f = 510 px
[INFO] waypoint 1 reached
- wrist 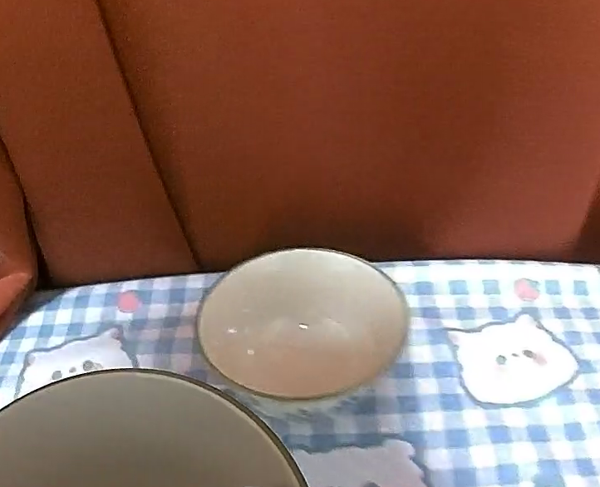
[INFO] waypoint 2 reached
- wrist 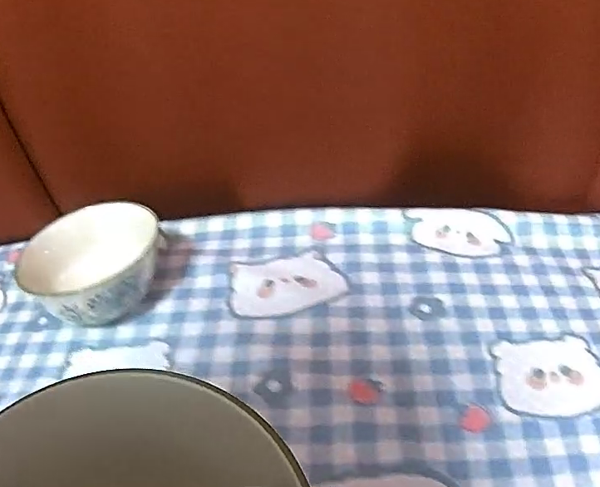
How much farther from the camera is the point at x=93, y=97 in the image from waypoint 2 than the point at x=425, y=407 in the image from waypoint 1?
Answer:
0.117 metres
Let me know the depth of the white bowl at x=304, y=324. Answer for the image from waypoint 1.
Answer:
0.340 metres
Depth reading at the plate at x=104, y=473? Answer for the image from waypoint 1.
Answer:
0.133 metres
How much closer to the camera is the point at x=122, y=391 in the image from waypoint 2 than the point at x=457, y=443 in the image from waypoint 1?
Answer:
0.161 metres
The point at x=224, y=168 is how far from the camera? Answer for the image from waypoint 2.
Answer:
0.497 metres
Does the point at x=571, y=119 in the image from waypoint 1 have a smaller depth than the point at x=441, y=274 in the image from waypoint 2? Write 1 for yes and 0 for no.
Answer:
1
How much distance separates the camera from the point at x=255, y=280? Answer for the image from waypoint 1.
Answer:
0.335 metres
